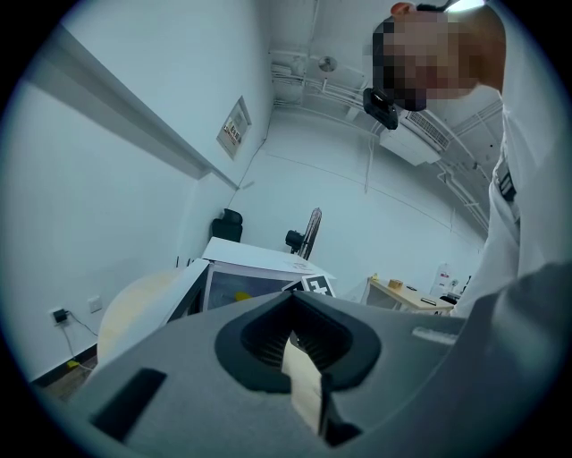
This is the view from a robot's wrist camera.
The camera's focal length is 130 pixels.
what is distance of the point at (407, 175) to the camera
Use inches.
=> About 75.9 inches.
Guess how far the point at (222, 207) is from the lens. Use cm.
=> About 153.3 centimeters.
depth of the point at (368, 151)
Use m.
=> About 1.905 meters.
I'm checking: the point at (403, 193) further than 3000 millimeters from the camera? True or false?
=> False.
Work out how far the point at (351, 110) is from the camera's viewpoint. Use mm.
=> About 1623 millimeters.
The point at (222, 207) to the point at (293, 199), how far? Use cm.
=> About 95.3 centimeters.
